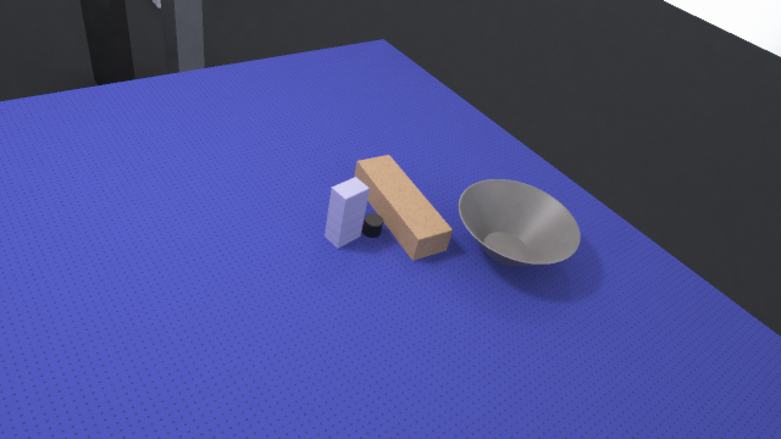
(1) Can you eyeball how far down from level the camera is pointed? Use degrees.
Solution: 41
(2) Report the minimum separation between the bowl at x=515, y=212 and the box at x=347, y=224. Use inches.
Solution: 4.9
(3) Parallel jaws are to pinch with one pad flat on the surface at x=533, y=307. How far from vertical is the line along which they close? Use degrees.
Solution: 0
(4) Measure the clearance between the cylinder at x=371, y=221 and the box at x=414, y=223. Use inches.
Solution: 0.5
